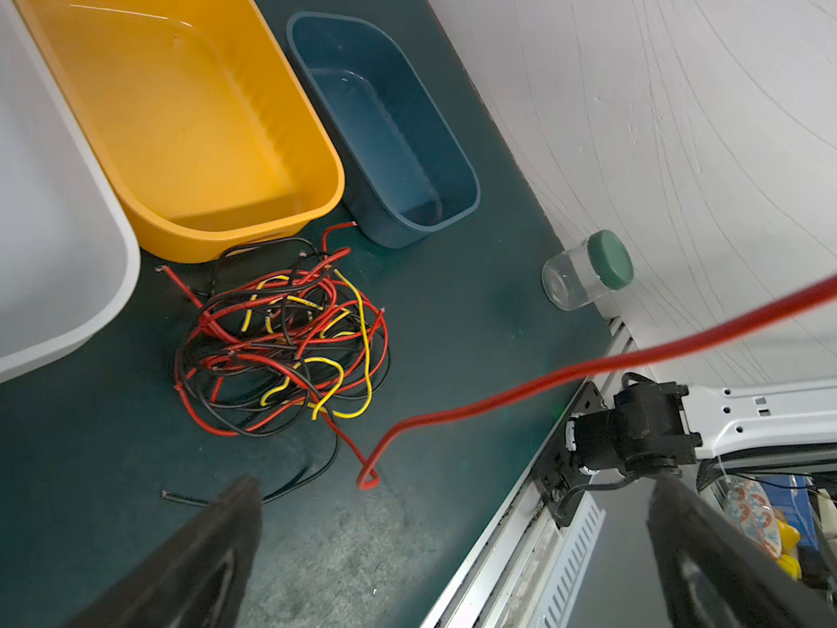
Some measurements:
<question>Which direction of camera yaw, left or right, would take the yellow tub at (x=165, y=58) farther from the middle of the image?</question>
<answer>Right</answer>
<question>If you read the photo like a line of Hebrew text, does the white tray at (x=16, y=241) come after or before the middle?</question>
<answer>After</answer>
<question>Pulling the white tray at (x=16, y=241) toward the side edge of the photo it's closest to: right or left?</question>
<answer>Left</answer>
